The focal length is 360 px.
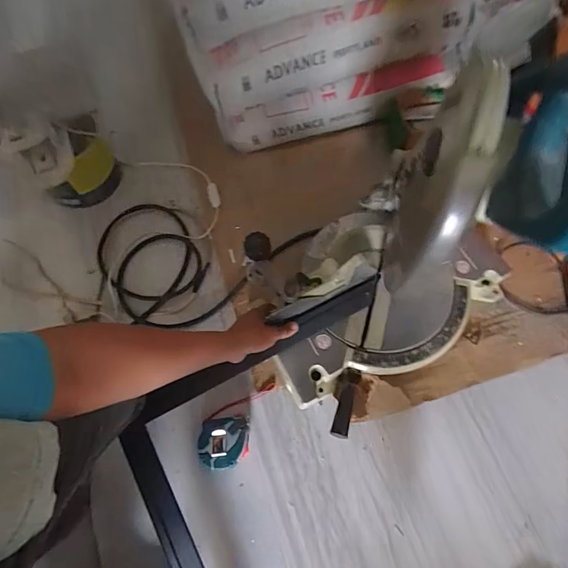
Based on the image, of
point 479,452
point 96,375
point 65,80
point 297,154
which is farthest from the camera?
point 297,154

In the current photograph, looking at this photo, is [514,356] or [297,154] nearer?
[514,356]

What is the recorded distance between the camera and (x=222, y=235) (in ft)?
2.535

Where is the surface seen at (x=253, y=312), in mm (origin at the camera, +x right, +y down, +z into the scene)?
(-49, 46, 581)

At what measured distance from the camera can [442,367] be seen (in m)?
0.657

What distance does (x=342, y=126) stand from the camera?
85.1cm

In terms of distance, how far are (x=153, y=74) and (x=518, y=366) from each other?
1.199 meters

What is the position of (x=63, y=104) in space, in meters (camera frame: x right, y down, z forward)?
(-0.447, -0.363, 0.731)

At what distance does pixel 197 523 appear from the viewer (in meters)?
0.573

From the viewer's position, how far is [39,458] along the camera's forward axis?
264mm

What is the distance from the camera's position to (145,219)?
0.789 metres

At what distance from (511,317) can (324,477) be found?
0.470m

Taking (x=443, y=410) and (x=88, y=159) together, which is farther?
(x=88, y=159)

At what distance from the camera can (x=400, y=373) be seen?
622 millimetres

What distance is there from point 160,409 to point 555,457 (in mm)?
664

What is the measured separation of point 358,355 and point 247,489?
288mm

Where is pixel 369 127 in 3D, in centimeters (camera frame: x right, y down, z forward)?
(20.5, -37.7, 86.8)

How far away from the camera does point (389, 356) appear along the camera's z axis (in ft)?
2.001

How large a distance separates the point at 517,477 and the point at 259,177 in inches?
31.61

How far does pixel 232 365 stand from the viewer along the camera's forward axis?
1.834ft

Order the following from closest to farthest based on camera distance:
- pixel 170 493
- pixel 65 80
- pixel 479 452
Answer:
1. pixel 170 493
2. pixel 479 452
3. pixel 65 80

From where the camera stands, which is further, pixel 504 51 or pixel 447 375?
pixel 504 51

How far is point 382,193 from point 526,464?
0.533 metres
